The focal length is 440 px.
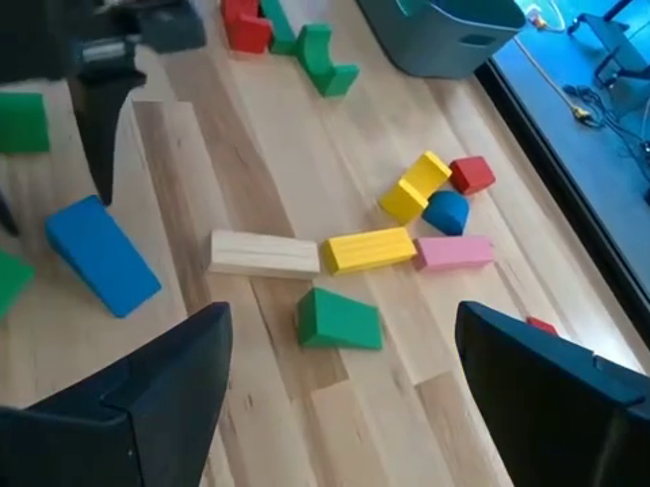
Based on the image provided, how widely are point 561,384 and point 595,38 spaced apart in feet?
12.286

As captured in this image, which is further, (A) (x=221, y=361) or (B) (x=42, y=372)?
(B) (x=42, y=372)

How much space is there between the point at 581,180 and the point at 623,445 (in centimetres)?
260.1

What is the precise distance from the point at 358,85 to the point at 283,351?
279mm

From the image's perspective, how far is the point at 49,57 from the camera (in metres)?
0.144

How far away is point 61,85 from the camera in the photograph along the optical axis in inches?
11.50

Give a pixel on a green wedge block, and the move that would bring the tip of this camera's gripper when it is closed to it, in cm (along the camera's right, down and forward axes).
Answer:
(339, 321), offset (0.2, 2.9, 16.6)

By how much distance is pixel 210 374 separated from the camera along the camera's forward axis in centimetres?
8.9

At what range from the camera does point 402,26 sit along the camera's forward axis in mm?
444

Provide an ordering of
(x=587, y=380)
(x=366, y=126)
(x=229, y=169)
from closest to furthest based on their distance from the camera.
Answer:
(x=587, y=380)
(x=229, y=169)
(x=366, y=126)

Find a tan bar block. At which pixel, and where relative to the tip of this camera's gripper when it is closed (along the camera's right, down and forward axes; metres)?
(263, 253), offset (-0.046, -0.012, 0.171)

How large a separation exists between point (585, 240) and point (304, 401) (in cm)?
35.9

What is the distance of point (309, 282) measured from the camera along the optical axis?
0.303m

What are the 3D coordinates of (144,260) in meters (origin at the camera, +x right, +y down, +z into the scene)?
(-0.103, 0.010, 0.248)

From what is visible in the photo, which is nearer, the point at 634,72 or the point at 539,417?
the point at 539,417

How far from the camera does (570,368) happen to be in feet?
0.235

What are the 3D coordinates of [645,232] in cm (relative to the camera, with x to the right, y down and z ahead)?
(166.1, -6.0, 234.9)

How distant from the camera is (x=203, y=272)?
273mm

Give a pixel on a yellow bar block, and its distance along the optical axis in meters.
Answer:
(370, 249), 0.320 meters

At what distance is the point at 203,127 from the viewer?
1.073 ft
